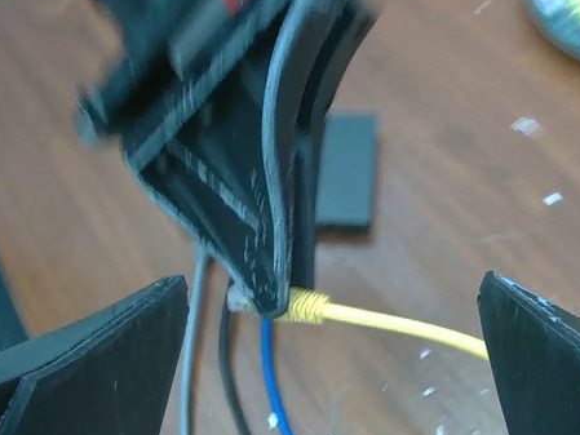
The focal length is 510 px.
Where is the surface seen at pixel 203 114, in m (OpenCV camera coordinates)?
(-0.029, -0.035, 0.177)

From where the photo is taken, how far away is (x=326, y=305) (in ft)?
0.684

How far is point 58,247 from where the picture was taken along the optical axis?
0.446 metres

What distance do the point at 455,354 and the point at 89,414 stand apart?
0.991 feet

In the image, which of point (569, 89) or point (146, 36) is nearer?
point (146, 36)

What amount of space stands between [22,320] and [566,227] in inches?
17.06

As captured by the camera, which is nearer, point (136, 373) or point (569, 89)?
point (136, 373)

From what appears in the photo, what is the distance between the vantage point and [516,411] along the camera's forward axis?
112mm

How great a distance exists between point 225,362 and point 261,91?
260 millimetres

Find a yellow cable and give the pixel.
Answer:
(420, 331)

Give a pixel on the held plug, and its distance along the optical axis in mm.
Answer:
(306, 306), 207 mm

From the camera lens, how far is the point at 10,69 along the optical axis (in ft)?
1.808

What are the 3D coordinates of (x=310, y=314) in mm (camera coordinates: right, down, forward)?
(9, 39, 206)

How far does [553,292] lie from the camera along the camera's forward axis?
352mm

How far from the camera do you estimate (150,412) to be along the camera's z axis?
0.123 metres

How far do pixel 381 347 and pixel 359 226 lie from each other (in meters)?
0.090

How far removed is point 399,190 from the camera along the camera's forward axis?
40.9cm

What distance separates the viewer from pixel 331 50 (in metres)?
0.176

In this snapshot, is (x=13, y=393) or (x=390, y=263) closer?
(x=13, y=393)
